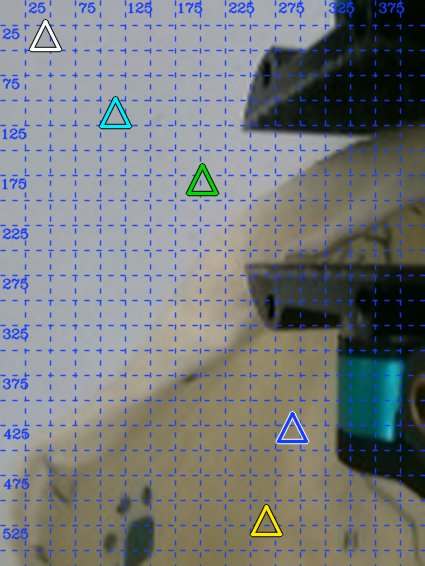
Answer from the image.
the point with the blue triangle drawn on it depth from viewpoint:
13 cm
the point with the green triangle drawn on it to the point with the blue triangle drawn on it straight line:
6 cm
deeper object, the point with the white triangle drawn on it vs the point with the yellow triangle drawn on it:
the point with the white triangle drawn on it
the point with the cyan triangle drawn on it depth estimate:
18 cm
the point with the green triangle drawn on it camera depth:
16 cm
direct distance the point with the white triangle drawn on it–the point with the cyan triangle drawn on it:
4 cm
